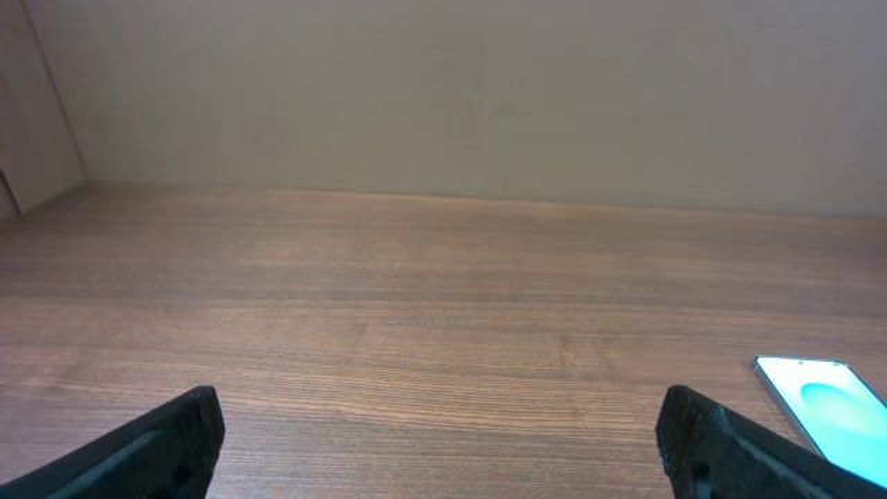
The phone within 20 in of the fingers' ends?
yes
